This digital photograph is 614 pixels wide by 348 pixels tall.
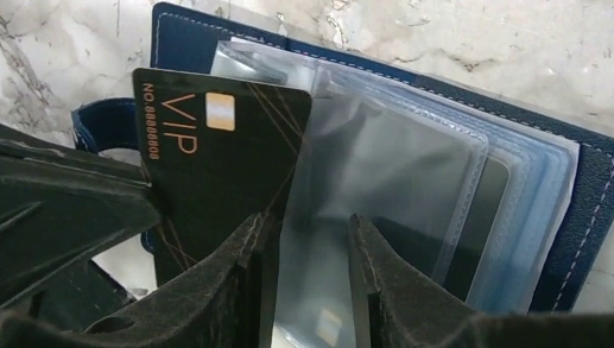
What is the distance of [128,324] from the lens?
0.074 meters

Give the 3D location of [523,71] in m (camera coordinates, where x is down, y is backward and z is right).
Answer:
(-0.026, -0.125, 0.054)

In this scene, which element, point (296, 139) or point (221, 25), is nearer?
point (296, 139)

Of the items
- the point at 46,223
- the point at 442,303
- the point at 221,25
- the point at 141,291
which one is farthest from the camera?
the point at 141,291

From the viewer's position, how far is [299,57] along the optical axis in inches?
6.33

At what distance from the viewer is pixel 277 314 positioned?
0.594 feet

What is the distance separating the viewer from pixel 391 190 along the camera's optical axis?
146mm

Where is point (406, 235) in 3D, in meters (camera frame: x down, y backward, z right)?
(0.017, -0.146, 0.028)

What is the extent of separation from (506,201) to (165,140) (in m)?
0.099

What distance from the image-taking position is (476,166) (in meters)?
0.131

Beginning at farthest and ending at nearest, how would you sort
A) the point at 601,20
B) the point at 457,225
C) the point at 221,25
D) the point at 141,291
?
the point at 141,291, the point at 221,25, the point at 457,225, the point at 601,20

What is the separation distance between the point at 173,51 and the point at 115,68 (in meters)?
0.048

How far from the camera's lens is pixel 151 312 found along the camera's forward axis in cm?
8.0

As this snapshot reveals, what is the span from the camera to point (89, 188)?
16.0cm

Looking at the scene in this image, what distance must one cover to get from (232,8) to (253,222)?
86 millimetres

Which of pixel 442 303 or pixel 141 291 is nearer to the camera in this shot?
pixel 442 303

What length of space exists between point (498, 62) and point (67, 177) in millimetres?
129

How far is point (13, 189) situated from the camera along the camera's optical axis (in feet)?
0.518

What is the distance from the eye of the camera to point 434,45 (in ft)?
0.455

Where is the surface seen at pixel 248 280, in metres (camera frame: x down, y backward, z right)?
(0.022, -0.105, -0.012)

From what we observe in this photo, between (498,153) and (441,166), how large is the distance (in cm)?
1.6

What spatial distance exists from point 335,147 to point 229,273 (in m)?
0.066

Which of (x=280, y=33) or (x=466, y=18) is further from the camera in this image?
(x=280, y=33)
